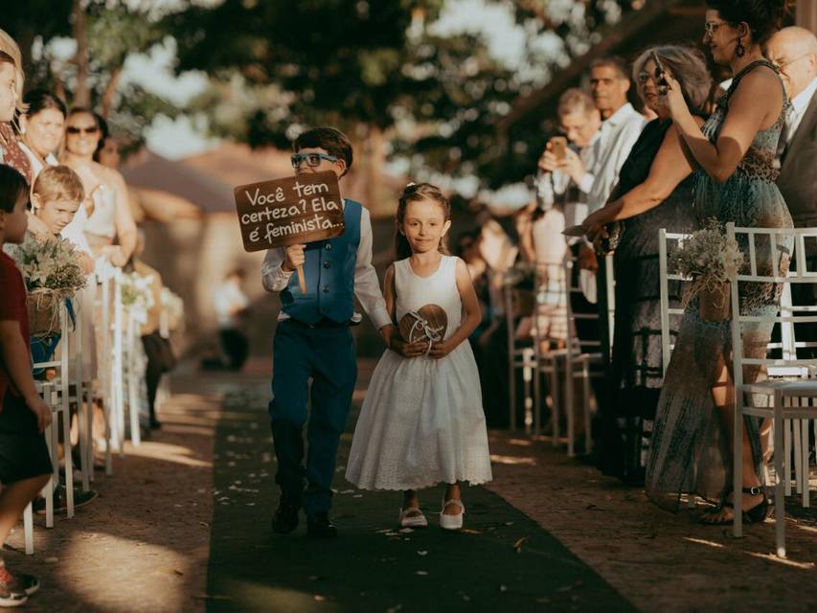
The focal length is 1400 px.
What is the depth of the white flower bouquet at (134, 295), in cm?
1117.2
